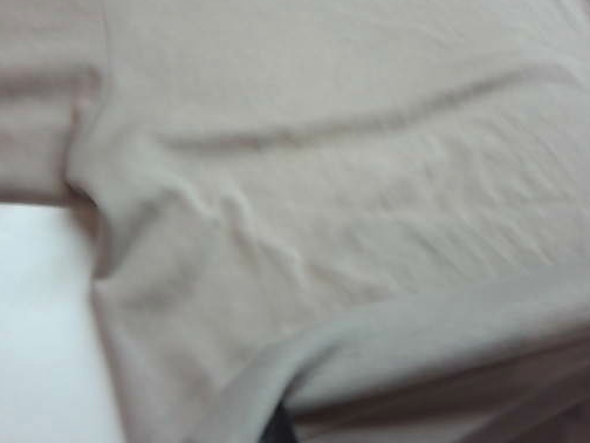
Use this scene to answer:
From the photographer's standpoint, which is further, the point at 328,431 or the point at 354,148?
the point at 354,148

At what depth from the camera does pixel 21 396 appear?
0.635 ft

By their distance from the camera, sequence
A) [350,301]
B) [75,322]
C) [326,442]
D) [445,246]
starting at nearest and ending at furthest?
1. [326,442]
2. [75,322]
3. [350,301]
4. [445,246]

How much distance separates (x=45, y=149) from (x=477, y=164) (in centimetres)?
24.8

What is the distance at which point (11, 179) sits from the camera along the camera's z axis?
0.220 meters

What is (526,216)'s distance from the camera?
13.26 inches

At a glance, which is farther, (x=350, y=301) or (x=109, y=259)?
(x=350, y=301)

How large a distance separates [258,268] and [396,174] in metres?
0.108

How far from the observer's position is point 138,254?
222mm

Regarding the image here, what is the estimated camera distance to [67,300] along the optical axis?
21.2 centimetres

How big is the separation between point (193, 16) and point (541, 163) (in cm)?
24.9

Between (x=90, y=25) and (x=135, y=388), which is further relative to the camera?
(x=90, y=25)

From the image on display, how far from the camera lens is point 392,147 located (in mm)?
314

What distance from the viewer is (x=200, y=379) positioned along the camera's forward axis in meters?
0.217

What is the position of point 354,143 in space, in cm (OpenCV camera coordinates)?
(3.4, -4.5, 30.2)

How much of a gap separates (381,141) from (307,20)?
0.089 m

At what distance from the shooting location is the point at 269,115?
0.932 feet

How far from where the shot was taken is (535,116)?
1.258 feet

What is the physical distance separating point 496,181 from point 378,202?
3.81 inches

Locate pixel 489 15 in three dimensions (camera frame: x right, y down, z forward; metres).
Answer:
(0.154, -0.163, 0.414)

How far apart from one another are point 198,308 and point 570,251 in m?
0.246

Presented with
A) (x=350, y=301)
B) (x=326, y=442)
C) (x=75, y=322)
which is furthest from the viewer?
(x=350, y=301)

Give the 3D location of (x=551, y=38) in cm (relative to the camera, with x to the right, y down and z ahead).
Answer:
(21.6, -15.4, 44.0)
